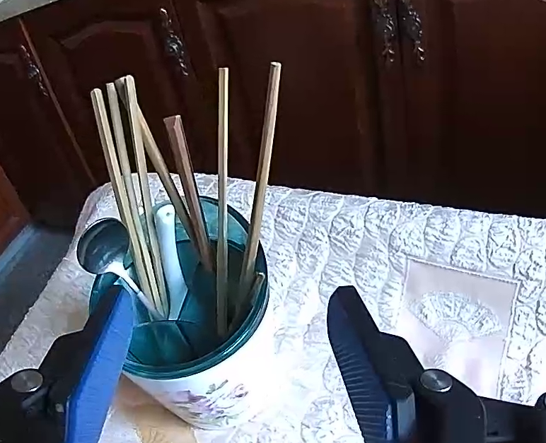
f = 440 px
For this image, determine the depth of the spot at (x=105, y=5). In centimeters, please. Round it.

73 cm

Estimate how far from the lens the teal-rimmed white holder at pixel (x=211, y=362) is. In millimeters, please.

226 mm

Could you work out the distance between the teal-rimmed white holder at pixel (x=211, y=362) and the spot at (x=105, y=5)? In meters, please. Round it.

0.77 m

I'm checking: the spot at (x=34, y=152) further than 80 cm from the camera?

yes

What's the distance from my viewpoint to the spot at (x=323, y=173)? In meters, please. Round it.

0.90 m

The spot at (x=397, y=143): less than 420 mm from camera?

no

